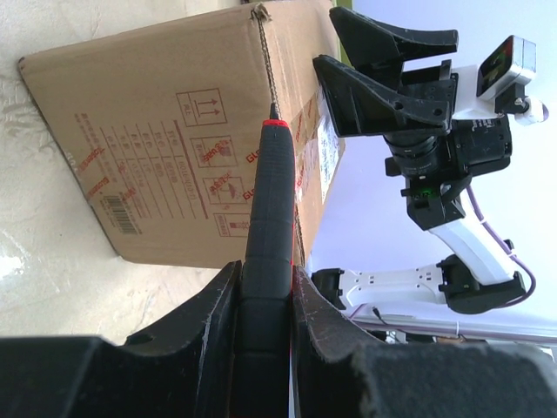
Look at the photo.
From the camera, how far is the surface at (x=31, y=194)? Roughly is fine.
~25 centimetres
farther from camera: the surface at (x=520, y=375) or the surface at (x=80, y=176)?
The surface at (x=80, y=176)
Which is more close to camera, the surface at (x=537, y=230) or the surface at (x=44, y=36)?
The surface at (x=44, y=36)
